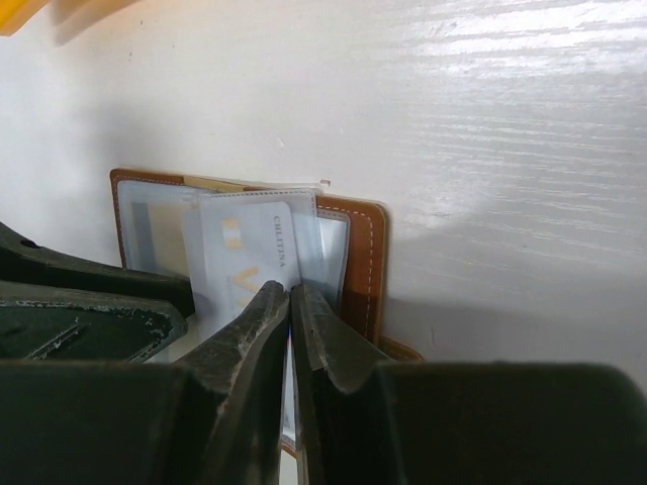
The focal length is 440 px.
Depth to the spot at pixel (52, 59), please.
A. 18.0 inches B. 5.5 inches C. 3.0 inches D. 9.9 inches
D
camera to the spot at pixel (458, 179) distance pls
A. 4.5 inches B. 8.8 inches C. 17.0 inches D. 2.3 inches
A
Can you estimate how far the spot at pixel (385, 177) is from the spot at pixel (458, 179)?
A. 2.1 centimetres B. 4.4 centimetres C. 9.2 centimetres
A
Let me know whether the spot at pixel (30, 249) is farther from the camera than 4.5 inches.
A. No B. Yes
B
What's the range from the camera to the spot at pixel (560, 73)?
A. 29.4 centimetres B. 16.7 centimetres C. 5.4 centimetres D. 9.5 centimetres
D
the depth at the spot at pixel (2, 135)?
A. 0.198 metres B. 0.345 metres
B
